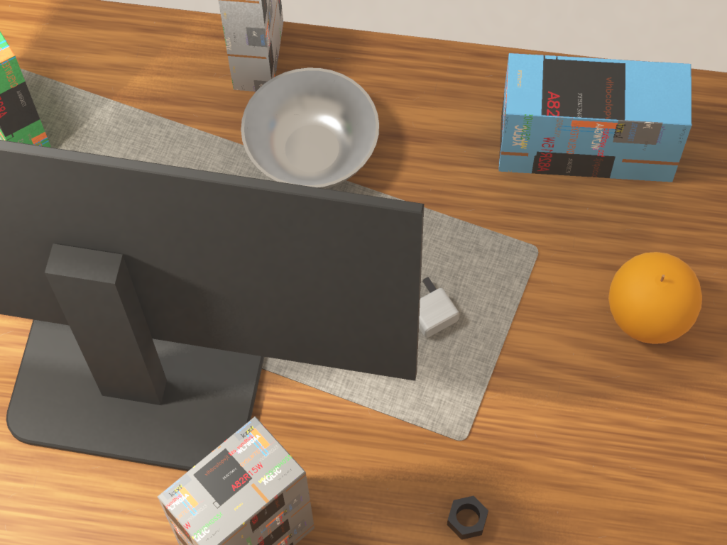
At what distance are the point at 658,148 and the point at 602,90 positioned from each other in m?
0.081

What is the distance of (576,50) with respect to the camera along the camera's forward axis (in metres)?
2.404

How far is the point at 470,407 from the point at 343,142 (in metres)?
0.299

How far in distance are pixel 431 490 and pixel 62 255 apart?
1.361 ft

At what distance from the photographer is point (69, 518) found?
143.8 cm

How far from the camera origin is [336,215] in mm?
1110

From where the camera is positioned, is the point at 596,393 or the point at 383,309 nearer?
the point at 383,309

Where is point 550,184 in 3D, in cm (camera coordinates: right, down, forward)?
(18.2, -8.6, 157.0)

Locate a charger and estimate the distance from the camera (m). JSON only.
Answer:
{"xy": [436, 310], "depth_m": 1.492}

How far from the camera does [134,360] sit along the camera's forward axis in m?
1.372

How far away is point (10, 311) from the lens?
1392mm

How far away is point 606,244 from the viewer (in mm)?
1542

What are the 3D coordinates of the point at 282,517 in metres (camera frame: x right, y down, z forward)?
(-0.067, 0.202, 1.329)

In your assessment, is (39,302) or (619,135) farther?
(619,135)

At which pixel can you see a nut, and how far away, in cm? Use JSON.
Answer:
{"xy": [471, 505], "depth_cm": 142.5}

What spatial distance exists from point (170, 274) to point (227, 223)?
0.399ft

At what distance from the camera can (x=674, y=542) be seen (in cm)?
142.0

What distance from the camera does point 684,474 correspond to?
144.6 centimetres

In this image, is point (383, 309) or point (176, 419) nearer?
point (383, 309)
